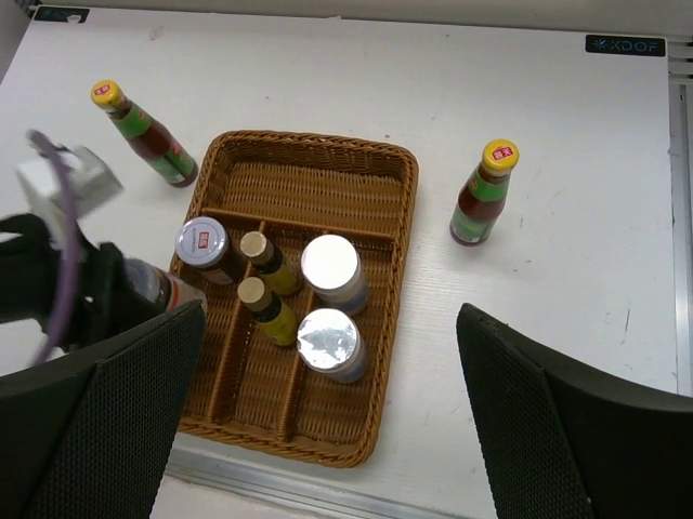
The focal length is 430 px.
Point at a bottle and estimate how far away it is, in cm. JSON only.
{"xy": [145, 134], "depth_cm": 53.4}
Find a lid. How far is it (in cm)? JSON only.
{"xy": [203, 238], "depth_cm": 50.1}
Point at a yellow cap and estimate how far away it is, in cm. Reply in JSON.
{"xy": [501, 156], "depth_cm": 39.6}
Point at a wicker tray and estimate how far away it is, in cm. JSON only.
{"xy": [289, 186], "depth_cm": 61.8}
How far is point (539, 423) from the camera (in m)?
0.086
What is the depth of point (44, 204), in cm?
28.1
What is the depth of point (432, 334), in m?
0.540
